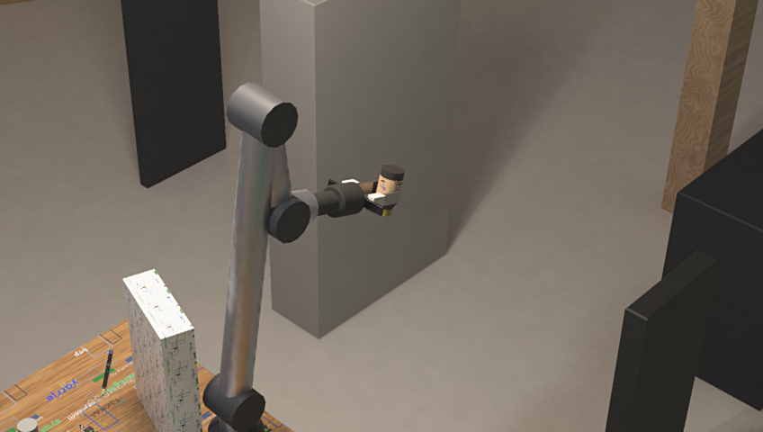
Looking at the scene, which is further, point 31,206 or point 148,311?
point 31,206

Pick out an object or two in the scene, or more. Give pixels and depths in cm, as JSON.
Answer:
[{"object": "box", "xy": [163, 355], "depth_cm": 222.4}]

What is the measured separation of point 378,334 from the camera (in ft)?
12.092

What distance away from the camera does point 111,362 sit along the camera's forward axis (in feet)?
8.425

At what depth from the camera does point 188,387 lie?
229.4cm

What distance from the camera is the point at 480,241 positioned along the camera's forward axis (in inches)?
159.50

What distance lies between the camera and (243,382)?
2295mm

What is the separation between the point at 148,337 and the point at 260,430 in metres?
0.276

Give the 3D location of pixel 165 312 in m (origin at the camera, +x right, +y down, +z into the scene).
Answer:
(-0.374, 0.167, 2.258)

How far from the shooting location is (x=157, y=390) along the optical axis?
233.3 cm

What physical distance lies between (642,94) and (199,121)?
5.417 ft

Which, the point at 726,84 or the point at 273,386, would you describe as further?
the point at 726,84

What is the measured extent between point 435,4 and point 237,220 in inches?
56.55

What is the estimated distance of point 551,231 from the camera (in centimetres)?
410.0

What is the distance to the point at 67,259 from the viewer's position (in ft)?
12.926

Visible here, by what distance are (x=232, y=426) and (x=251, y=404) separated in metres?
0.050

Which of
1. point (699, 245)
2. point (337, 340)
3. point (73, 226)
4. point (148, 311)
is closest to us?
point (148, 311)

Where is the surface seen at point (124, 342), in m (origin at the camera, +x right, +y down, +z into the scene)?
(-0.516, 0.254, 2.622)
